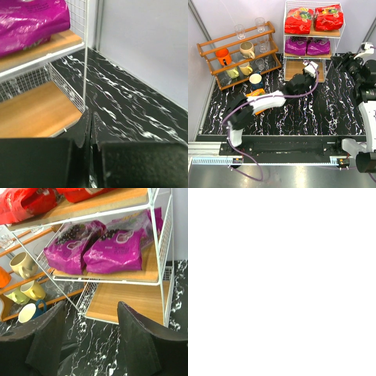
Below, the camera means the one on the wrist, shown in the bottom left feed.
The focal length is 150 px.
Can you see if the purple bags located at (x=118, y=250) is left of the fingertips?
Nope
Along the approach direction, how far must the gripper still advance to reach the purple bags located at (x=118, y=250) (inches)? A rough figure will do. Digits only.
6
